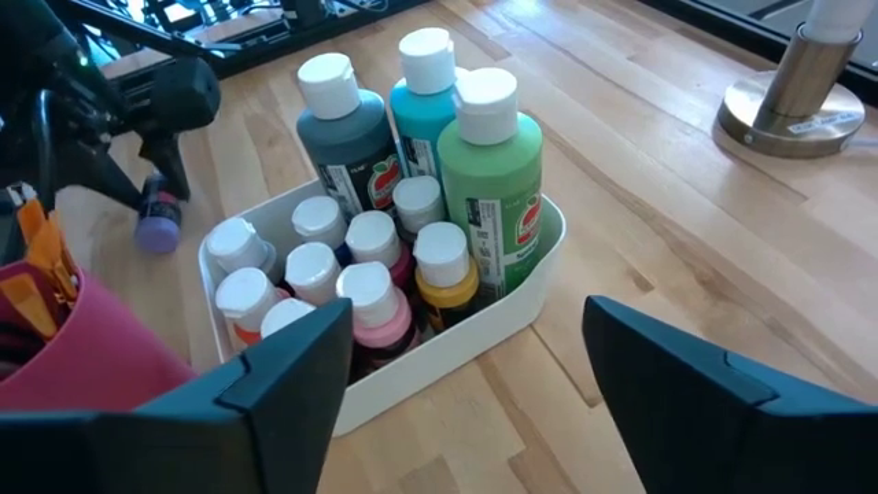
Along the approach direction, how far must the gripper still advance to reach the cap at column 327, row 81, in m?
Something like 0.133 metres.
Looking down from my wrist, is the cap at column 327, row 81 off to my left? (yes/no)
yes
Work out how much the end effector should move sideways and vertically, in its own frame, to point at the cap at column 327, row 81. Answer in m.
Go 0.064 metres to the left and 0.053 metres up.
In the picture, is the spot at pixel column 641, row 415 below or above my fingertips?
The spot at pixel column 641, row 415 appears below the fingertips in the picture.
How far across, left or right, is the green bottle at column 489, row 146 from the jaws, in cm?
Close to 1.2 centimetres to the right.
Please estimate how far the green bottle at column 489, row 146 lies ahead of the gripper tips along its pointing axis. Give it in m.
Something like 0.106 metres.
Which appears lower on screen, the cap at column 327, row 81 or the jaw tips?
In the picture, the jaw tips appear lower than the cap at column 327, row 81.
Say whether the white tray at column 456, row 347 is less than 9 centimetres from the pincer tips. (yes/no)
no
